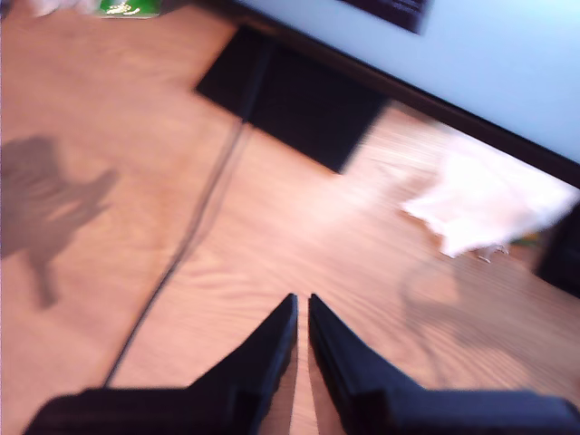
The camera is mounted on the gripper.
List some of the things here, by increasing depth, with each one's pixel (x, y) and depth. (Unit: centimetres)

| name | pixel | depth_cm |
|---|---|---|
| computer monitor | [504, 74] | 22.1 |
| white tissue | [483, 196] | 33.5 |
| black plastic object | [317, 110] | 40.7 |

